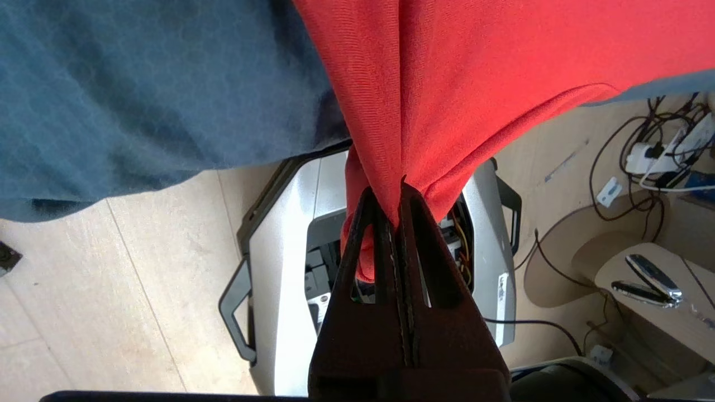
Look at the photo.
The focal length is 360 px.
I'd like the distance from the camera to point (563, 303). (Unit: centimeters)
128.4 cm.
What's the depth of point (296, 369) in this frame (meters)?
0.642 m.
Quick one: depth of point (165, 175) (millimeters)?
179 mm.
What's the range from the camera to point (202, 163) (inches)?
6.8 in.
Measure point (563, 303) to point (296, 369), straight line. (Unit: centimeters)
105.7 cm.
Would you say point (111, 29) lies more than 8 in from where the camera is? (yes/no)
No.
